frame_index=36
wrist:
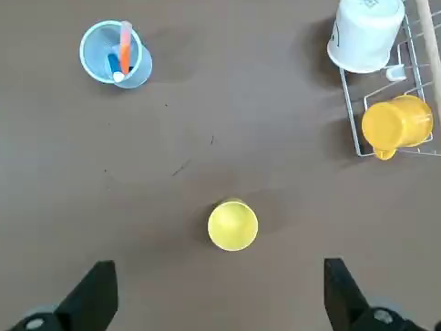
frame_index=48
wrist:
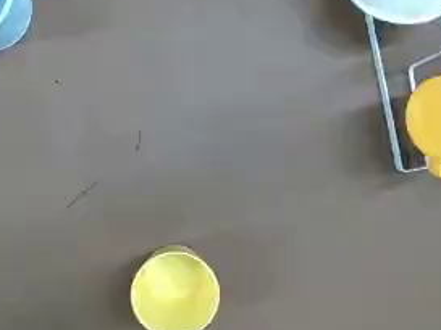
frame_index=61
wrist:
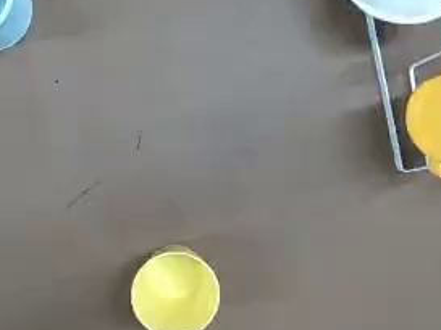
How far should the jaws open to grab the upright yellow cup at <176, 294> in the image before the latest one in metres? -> 0.08
